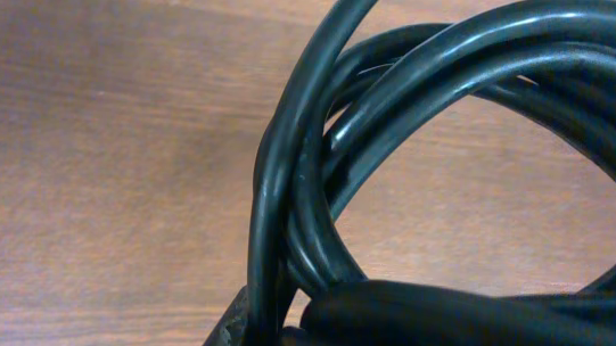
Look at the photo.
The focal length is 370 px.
distance from camera to point (353, 150) ... 73 millimeters
point (295, 125) depth estimate ... 69 millimeters
point (115, 228)/point (302, 207) closer to camera ... Point (302, 207)
camera depth of point (5, 142) ... 259 millimeters
